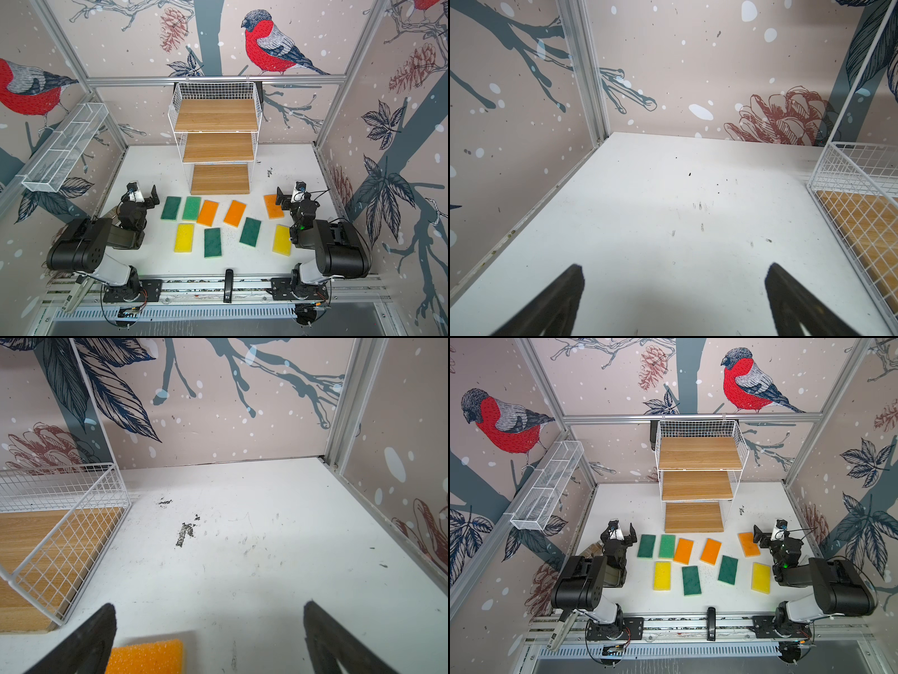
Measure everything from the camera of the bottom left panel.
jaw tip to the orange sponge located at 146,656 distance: 10.9 cm.
